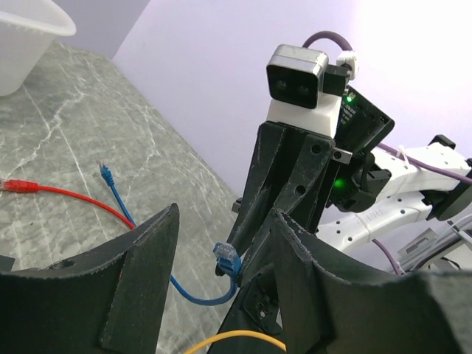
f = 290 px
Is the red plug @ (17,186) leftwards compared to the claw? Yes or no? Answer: Yes.
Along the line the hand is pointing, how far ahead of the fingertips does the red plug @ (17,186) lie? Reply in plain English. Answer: To be level with the red plug @ (17,186), the gripper must still advance 124 mm.
